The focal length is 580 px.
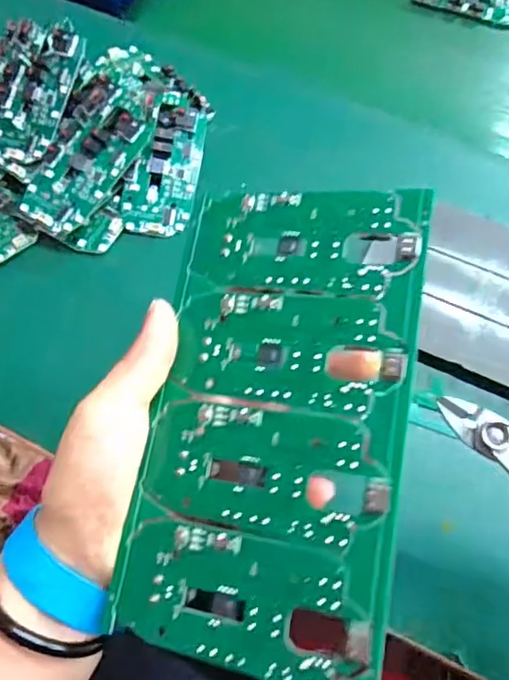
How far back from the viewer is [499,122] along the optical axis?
0.417 m

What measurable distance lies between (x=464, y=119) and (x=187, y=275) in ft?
0.905

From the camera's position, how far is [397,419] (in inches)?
8.37

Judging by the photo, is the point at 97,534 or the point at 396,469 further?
the point at 97,534

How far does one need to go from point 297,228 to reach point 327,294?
34 mm

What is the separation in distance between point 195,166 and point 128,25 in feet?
0.501

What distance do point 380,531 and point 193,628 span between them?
80 mm

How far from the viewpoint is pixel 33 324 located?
363 millimetres

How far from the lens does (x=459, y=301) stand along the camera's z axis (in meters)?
0.336

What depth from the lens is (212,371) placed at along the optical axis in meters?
0.246

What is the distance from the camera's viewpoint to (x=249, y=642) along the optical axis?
0.210 meters

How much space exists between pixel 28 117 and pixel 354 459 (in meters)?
0.301

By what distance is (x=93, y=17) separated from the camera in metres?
0.446

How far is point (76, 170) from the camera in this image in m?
0.361

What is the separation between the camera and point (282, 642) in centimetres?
20.6

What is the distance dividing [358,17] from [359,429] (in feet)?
1.189

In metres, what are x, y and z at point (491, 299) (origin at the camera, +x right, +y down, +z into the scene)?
(0.138, -0.024, 0.337)

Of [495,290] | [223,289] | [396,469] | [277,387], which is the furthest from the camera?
[495,290]

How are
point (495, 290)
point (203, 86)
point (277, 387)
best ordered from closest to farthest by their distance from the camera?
point (277, 387), point (495, 290), point (203, 86)

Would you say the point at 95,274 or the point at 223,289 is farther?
the point at 95,274

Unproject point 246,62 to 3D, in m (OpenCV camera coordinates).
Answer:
(-0.006, -0.203, 0.427)

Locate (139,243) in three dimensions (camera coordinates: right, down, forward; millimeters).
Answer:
(-72, -61, 371)

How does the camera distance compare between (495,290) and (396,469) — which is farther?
(495,290)
